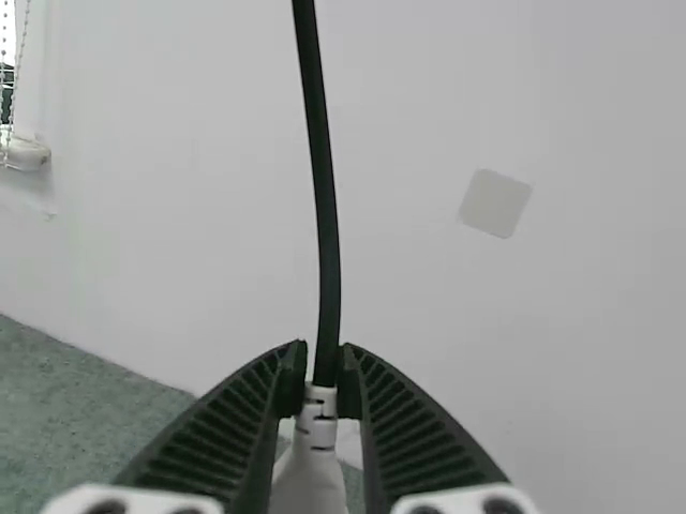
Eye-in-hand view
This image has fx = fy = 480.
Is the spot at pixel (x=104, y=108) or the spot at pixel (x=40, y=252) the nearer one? The spot at pixel (x=104, y=108).
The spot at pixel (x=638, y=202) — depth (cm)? Roughly 42.8 centimeters.
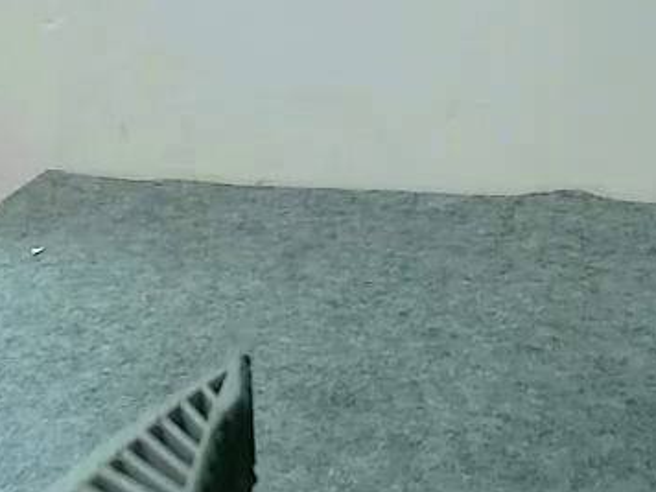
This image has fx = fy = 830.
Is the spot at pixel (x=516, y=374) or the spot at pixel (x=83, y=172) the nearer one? The spot at pixel (x=516, y=374).
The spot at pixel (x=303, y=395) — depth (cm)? Roughly 34.9 centimeters.
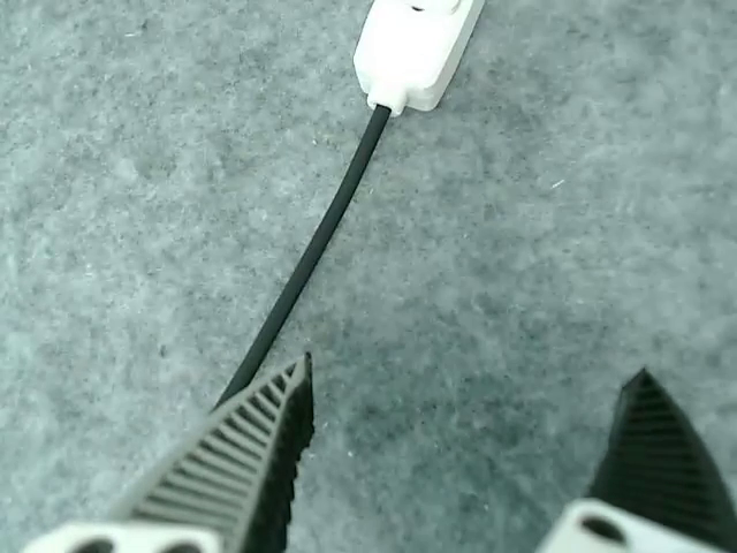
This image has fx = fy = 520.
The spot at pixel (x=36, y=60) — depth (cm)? Roughly 21.0 centimeters.
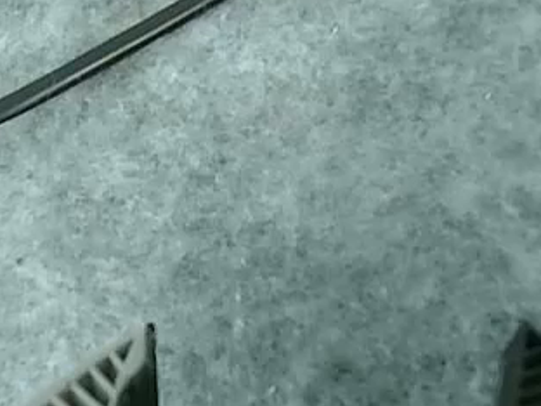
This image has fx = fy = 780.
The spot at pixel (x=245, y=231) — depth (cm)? Roughly 15.6 centimeters.
